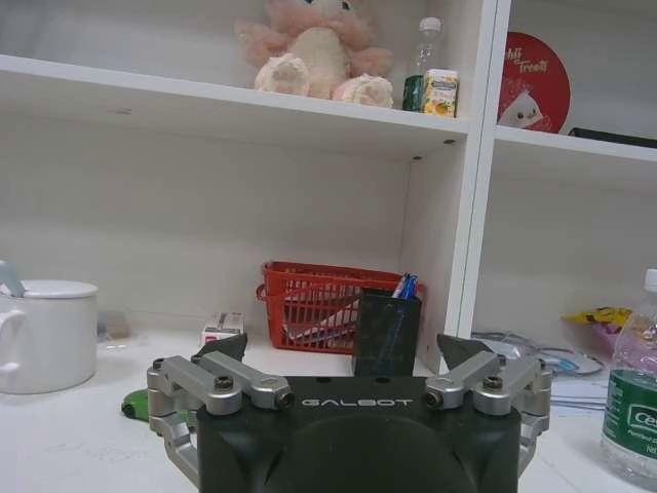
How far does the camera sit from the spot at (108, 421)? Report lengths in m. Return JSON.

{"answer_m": 0.341}

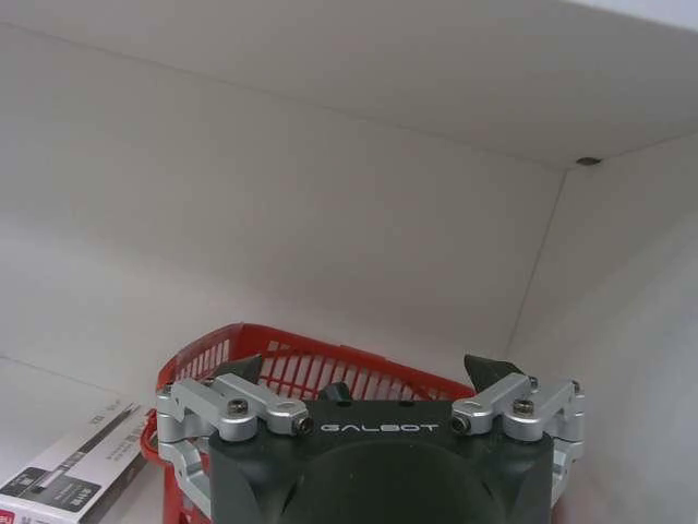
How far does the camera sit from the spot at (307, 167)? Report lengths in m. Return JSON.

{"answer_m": 0.395}

